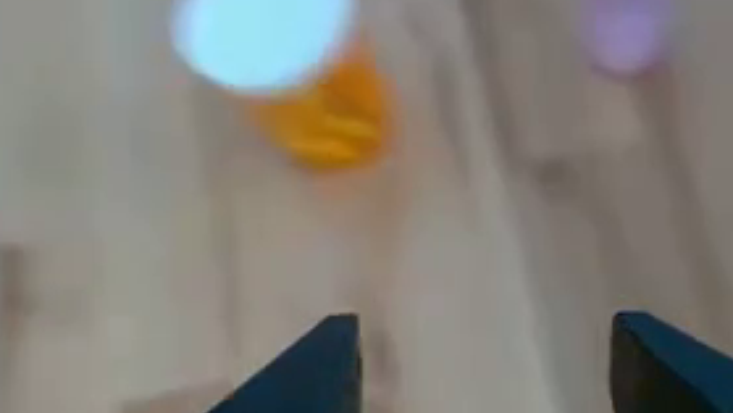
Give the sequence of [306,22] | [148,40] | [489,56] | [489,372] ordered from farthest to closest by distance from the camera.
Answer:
1. [148,40]
2. [489,56]
3. [489,372]
4. [306,22]

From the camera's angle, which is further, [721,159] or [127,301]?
[127,301]

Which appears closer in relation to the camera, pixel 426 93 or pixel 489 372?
pixel 489 372

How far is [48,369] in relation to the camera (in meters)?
0.278

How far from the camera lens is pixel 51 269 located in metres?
0.291

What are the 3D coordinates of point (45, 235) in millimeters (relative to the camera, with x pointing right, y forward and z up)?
(-109, 296, -10)

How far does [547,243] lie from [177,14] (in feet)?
0.528

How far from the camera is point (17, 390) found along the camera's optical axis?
278 mm

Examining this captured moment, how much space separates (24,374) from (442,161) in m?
0.151

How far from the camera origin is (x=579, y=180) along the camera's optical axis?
9.96 inches

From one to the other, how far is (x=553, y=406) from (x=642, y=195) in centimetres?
6.7

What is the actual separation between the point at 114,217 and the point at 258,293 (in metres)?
0.061

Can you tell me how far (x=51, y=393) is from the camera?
27.5 centimetres

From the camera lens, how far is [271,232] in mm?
274

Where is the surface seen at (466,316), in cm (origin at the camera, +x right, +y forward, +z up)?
(3.0, 24.8, -3.2)

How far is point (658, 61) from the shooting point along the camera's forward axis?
259 millimetres

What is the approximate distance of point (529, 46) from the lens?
27.2cm

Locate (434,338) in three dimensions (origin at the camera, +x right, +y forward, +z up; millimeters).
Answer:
(20, 248, -39)

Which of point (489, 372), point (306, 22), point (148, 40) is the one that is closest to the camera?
point (306, 22)

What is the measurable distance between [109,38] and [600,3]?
0.183 meters

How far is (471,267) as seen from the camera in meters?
0.253

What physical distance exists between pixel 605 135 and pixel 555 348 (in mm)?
67

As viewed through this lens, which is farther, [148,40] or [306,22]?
[148,40]
